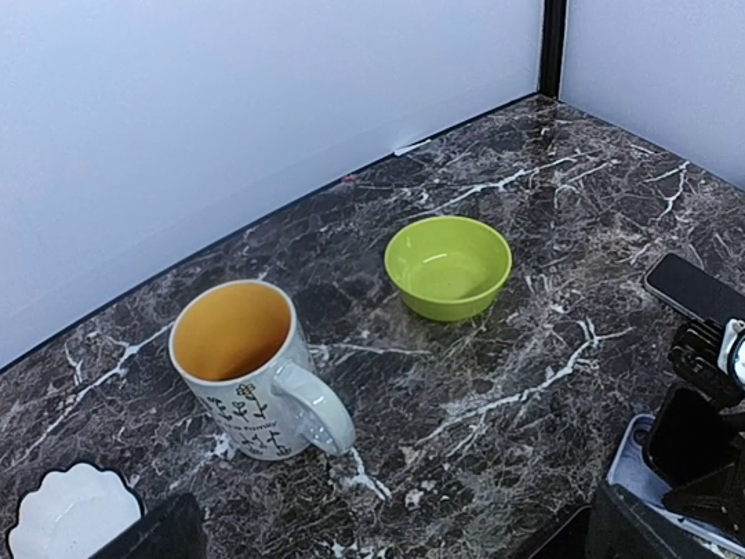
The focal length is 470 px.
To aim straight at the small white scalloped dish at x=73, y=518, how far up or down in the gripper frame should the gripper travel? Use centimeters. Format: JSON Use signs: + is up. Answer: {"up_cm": -21.8}
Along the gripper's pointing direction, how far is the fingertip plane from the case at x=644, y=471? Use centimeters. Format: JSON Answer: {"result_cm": 15.0}
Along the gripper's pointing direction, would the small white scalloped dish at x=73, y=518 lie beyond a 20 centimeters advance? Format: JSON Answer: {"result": false}
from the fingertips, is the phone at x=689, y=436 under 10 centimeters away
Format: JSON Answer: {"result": false}
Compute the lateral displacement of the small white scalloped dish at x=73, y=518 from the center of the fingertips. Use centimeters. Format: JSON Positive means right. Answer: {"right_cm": -26.1}
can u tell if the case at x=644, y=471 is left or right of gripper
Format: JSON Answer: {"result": "right"}
